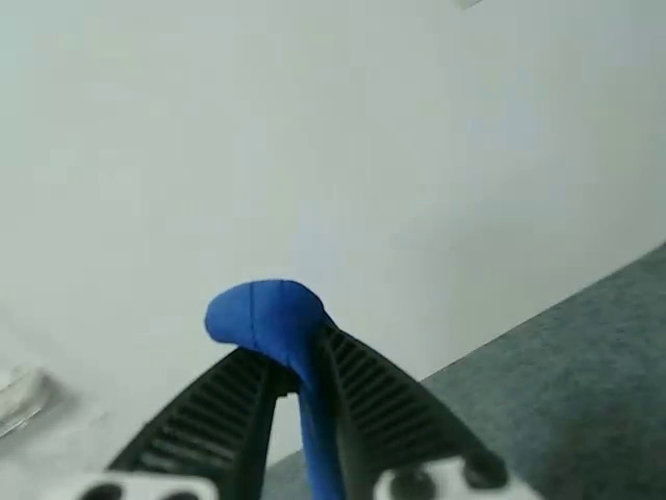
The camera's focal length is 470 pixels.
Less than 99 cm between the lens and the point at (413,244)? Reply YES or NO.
YES
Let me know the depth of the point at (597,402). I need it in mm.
~436 mm
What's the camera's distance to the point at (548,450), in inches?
~16.8 in
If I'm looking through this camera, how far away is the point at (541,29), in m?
~0.435 m
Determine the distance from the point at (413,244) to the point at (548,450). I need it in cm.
~23.0 cm
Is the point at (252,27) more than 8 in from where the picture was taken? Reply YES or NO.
YES
